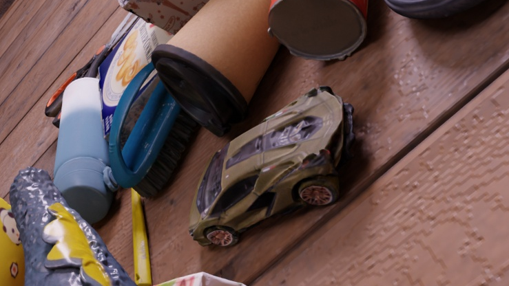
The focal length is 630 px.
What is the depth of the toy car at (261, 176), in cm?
42.0
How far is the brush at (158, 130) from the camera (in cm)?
57.7
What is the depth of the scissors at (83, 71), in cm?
88.3
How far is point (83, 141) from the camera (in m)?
0.668
